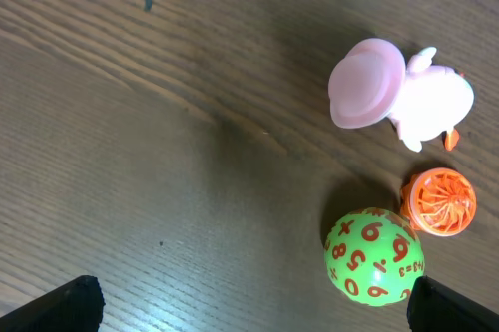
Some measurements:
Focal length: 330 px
Query: Where would the green ball land, bottom or top, once the image is given a quarter-turn counterclockwise?
Result: Top.
Query: Which of the green ball or the small orange ridged toy at 439,194 survives longer if the picture is cropped upward from its bottom?
Result: The small orange ridged toy.
